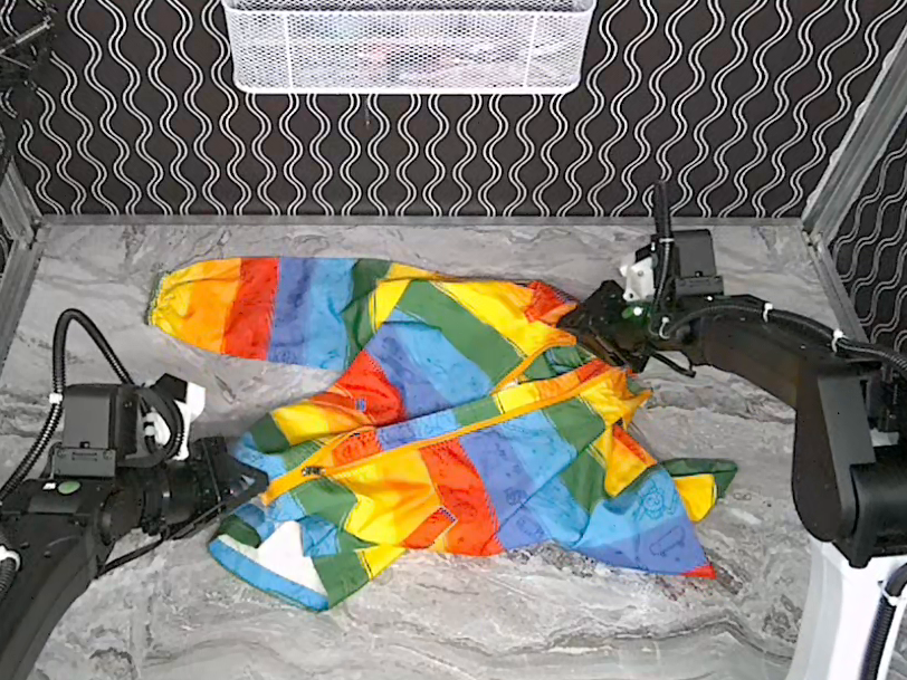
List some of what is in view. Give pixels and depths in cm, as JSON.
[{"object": "white wire mesh basket", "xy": [505, 35], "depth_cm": 96.4}]
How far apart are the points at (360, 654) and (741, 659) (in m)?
0.385
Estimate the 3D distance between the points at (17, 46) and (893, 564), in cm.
95.9
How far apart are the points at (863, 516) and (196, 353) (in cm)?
77.3
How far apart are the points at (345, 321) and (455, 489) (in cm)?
27.8
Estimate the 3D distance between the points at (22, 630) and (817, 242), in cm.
119.1
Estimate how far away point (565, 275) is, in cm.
116.3
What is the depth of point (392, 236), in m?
1.209
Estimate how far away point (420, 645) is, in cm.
84.9
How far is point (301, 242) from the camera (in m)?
1.202
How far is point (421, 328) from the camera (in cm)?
106.0
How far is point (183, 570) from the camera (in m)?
0.898
